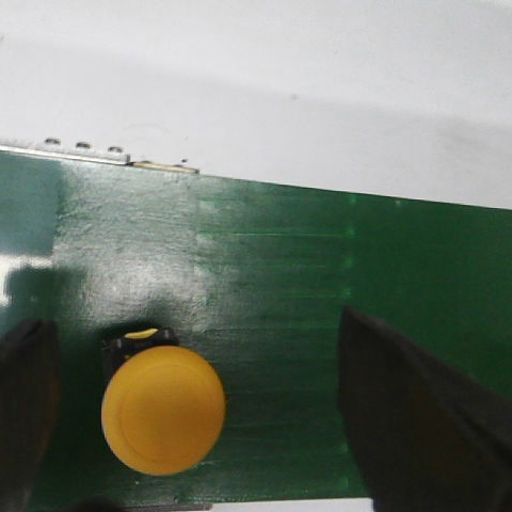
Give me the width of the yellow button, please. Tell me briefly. The physical width of the yellow button comes out to 0.041 m.
